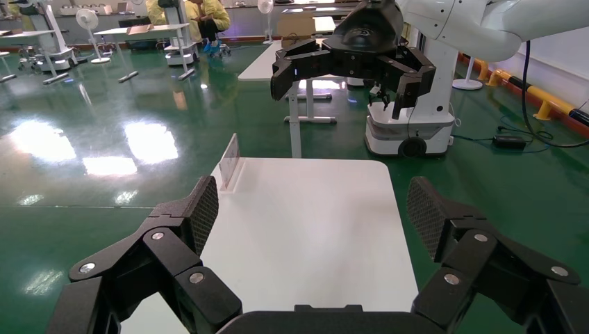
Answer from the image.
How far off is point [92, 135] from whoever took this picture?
257.4 cm
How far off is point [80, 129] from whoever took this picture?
265.6 cm
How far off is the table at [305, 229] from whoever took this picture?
74.9 cm
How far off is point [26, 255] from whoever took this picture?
152.0 cm
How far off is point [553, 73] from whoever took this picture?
252.8 cm
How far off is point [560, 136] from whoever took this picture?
232.6 cm
